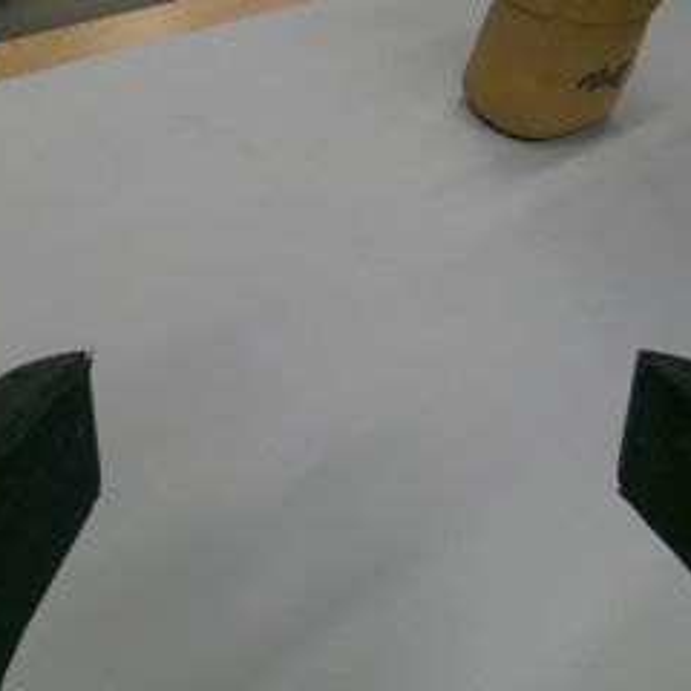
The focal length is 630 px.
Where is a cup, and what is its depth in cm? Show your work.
Position in the image: (551, 67)
Opposite edges: (464, 70), (631, 70)
Span in the image = 631 - 464 = 167 px
Actual span ≈ 8.1 cm
Distance = focal length × actual span / span in the image = 630 × 8.1 / 167 = 30.6 cm
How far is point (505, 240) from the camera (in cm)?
27.6
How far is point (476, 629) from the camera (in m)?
0.171
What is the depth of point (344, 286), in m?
0.255
